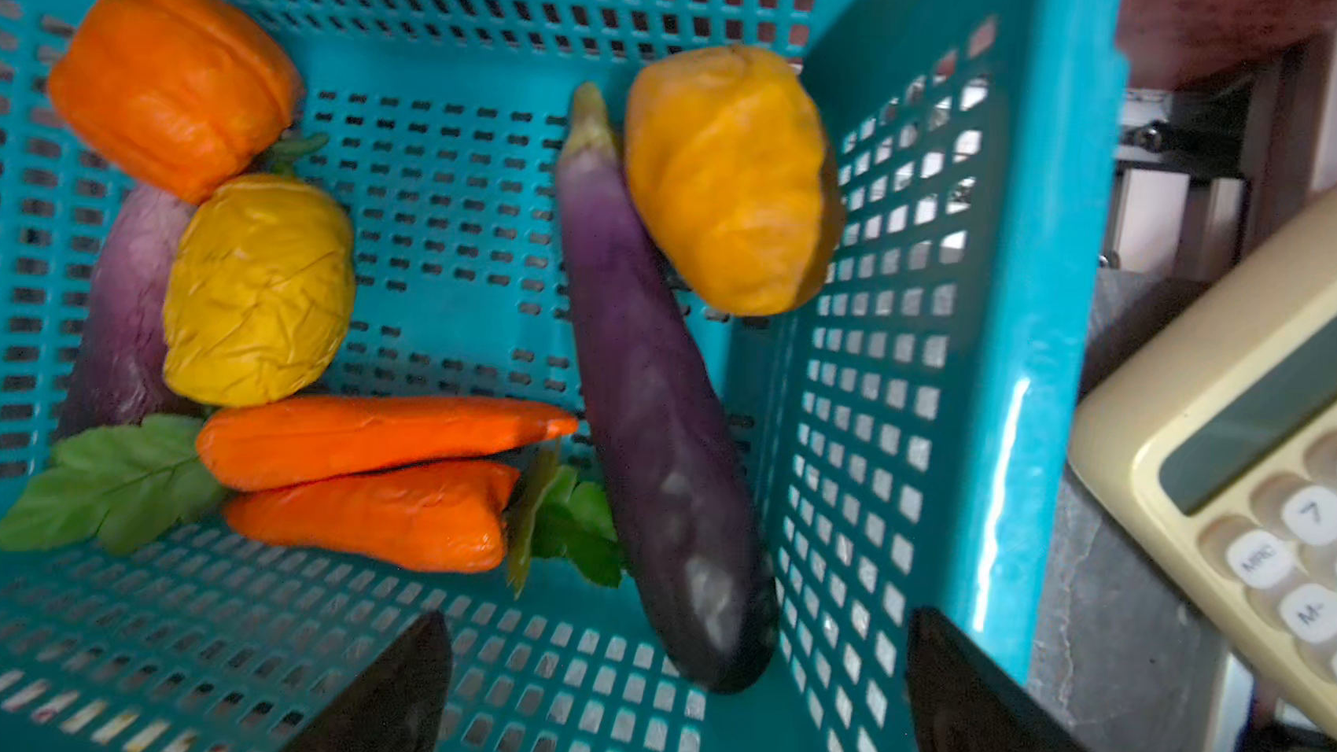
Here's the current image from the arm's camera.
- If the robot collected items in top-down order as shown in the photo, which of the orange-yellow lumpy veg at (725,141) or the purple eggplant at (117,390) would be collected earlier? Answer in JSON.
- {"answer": "the orange-yellow lumpy veg"}
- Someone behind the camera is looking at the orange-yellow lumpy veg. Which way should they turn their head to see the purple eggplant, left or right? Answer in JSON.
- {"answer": "left"}
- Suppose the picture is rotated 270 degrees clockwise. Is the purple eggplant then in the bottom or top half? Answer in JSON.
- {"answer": "bottom"}
